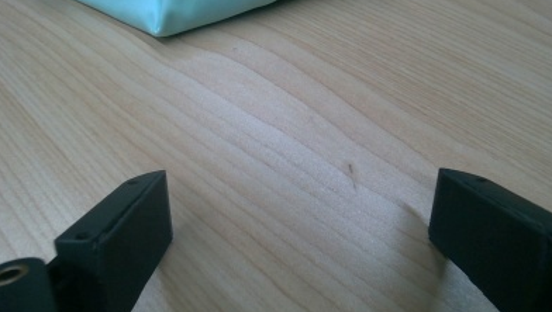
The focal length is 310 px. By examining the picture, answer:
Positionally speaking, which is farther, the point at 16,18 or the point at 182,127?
the point at 16,18

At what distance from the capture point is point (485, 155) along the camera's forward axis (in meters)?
0.115

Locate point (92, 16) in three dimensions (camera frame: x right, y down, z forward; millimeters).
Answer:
(-92, -70, 151)

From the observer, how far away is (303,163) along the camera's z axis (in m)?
0.113

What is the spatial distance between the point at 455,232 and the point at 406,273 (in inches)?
0.99

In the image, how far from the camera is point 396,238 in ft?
0.329

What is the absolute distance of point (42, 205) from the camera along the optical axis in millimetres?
104

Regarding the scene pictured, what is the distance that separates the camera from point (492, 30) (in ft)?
0.486

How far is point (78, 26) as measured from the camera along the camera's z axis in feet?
0.486

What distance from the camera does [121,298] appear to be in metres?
0.061

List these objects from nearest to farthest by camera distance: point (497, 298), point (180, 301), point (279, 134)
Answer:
point (497, 298), point (180, 301), point (279, 134)

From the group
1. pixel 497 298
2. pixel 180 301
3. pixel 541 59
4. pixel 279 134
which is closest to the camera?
pixel 497 298

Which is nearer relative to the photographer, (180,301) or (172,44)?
(180,301)

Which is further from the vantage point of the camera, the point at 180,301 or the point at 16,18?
the point at 16,18

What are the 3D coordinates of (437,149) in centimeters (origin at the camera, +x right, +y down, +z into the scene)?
(6.1, -0.2, 11.6)

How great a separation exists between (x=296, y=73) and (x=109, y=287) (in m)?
0.105

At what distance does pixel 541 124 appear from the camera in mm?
122

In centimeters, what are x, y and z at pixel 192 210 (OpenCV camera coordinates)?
(-2.9, 1.9, 10.4)

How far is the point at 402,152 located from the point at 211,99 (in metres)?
0.078

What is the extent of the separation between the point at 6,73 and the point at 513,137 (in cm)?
21.4

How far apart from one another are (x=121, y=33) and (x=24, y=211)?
9.0 centimetres

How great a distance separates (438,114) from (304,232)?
0.074 m

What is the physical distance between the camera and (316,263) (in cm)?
9.6
